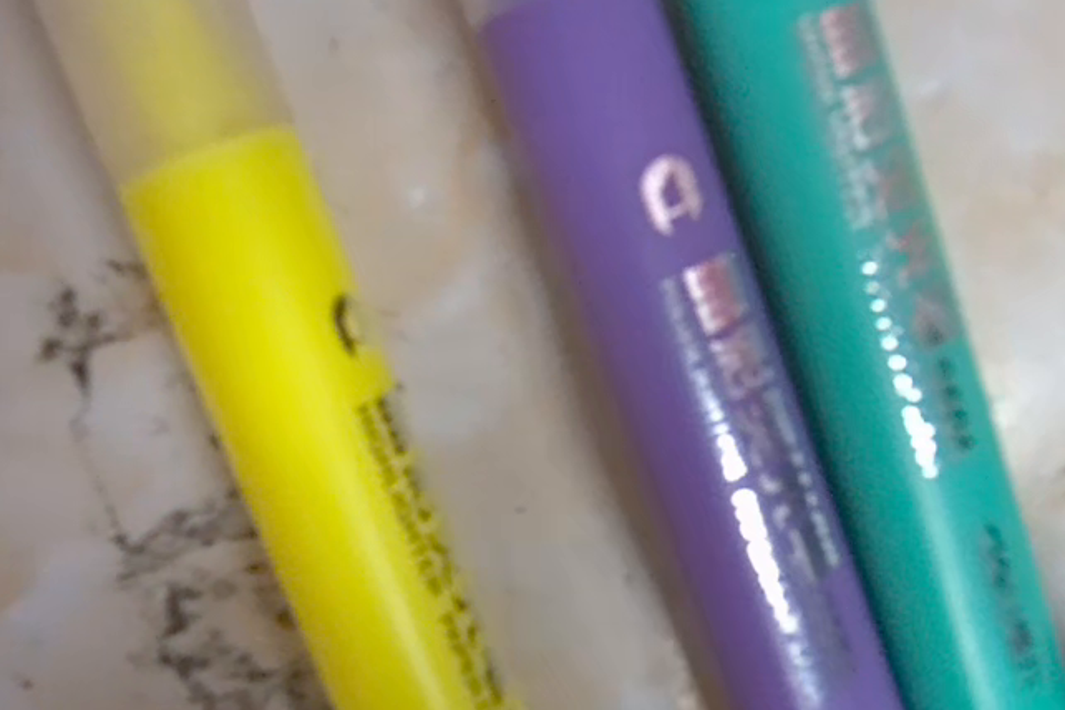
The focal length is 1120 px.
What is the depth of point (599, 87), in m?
0.089
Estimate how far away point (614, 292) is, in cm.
9.3
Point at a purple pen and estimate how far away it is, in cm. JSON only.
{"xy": [646, 160], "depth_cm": 9.0}
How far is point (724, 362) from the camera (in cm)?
9.4
